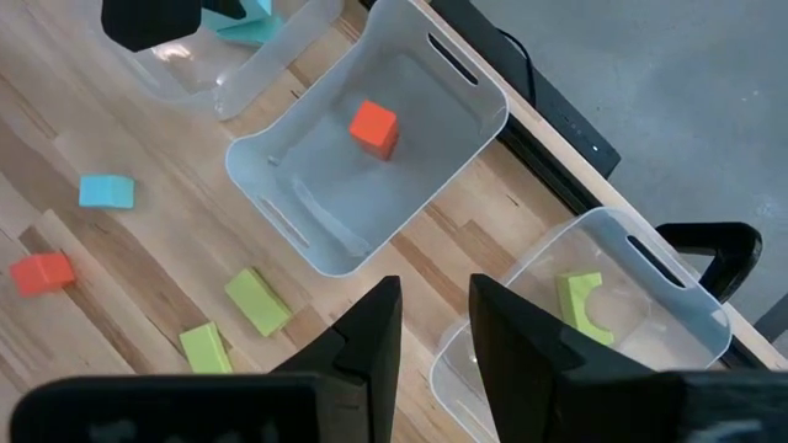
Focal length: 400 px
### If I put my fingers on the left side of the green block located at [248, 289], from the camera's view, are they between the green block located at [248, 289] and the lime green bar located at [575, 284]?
No.

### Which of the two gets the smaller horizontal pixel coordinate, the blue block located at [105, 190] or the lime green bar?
The blue block.

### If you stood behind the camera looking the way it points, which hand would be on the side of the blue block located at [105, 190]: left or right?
Left.

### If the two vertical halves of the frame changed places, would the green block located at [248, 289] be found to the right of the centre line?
Yes.

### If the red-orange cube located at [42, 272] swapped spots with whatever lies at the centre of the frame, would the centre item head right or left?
Left.

